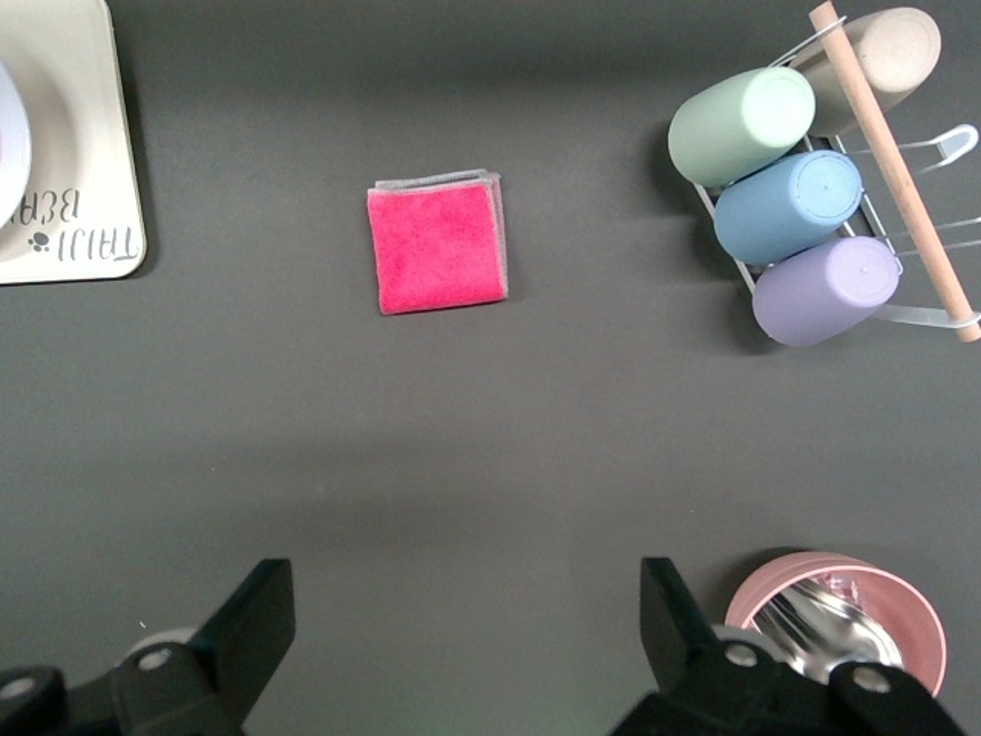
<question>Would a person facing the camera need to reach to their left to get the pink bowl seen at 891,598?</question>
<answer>yes</answer>
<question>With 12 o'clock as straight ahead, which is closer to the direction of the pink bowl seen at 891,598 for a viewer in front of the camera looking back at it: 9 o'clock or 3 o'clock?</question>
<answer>9 o'clock</answer>
